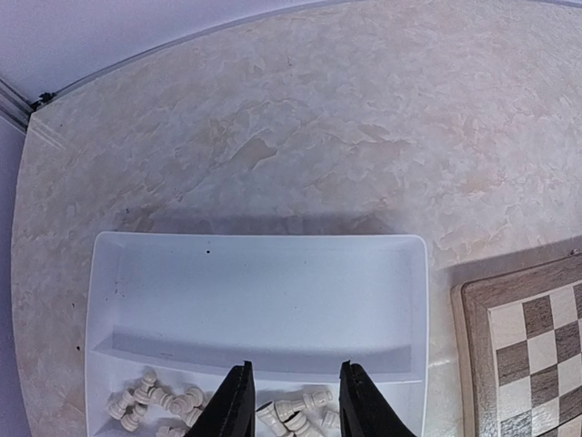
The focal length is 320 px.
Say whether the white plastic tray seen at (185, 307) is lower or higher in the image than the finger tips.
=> higher
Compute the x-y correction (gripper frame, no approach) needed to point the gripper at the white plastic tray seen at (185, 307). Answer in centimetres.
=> 9.0 cm to the left, 9.0 cm down
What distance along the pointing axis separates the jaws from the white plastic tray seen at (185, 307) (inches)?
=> 5.2 in
